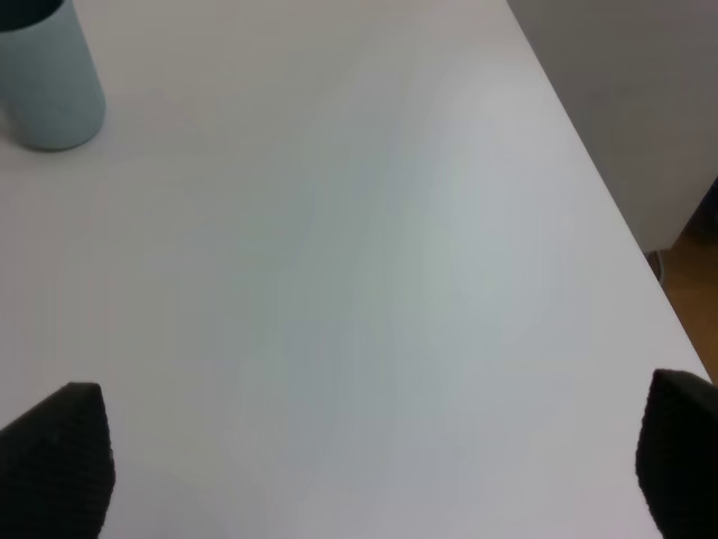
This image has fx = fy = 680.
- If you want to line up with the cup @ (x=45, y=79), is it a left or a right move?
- Left
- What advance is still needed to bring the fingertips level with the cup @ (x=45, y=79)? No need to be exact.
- 33 cm
